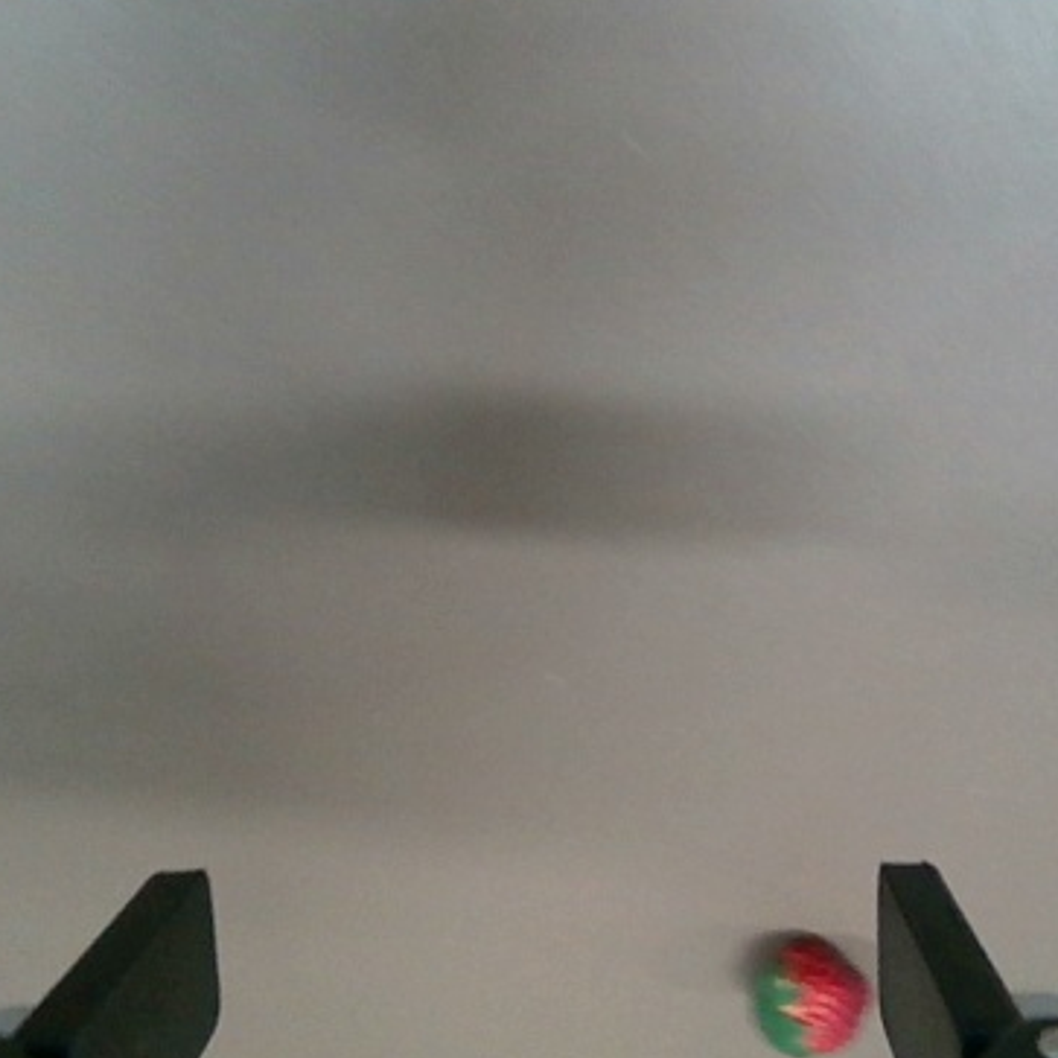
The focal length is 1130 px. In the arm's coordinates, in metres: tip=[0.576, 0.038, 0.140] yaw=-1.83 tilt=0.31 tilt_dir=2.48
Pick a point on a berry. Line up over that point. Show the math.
Berry: pixel (814, 995)
Spot straight below the gripper: (641, 493)
Offset right in the picture ≈ 0.053 m
Offset up in the picture ≈ -0.156 m
Picture right, in the arm's axes = (cos(yaw), sin(yaw)) = (cos(-1.83), sin(-1.83)) = (-0.256, -0.967)
Picture up, in the arm's axes = (-sin(yaw), cos(yaw)) = (0.967, -0.256)
Move = offset right · picture right + offset up · picture up = 0.053 · (-0.256, -0.967) + (-0.156) · (0.967, -0.256) = (-0.164, -0.011) m
Goal = tip + move = (0.576, 0.038) + (-0.164, -0.011) = (0.412, 0.027) m
Distance to move = √((-0.164)² + (-0.011)²) = 0.164 m
Lined up before moving (within 0.02 m)? 0.164 ≥ 0.02, so no
